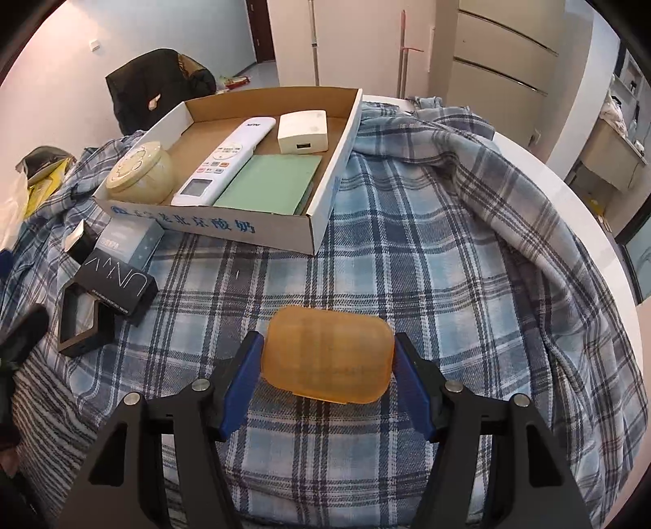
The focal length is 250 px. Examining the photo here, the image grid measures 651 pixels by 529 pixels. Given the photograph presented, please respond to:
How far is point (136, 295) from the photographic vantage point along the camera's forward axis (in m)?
0.128

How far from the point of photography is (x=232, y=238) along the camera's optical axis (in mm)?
166

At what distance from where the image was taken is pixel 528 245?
12.2 cm

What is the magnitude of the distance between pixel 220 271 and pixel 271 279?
3.7cm

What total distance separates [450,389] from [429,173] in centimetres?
17.9

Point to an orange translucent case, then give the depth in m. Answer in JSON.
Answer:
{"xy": [328, 355], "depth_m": 0.104}

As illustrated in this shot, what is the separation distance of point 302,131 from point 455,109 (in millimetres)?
170

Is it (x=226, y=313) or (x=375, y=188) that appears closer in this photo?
(x=226, y=313)

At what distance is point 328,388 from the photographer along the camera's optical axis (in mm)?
102

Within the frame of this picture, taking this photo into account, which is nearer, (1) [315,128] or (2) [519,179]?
(2) [519,179]

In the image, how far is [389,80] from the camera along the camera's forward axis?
3.766ft

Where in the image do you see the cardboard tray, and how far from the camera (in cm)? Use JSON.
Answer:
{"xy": [261, 228], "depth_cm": 14.3}

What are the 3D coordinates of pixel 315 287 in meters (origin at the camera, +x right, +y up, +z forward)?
(-0.005, -0.010, 0.148)

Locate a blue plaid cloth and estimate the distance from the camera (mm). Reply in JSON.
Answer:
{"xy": [427, 252], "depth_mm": 156}

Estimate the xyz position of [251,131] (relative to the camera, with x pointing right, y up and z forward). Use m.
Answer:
(-0.073, 0.140, 0.215)

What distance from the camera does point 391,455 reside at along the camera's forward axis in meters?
0.098

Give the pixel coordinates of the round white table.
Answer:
[567, 205]

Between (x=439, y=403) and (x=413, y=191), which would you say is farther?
(x=413, y=191)

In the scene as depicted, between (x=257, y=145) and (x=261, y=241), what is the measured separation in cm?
13.0

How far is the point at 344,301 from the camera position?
5.62 inches

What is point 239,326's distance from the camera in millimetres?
139
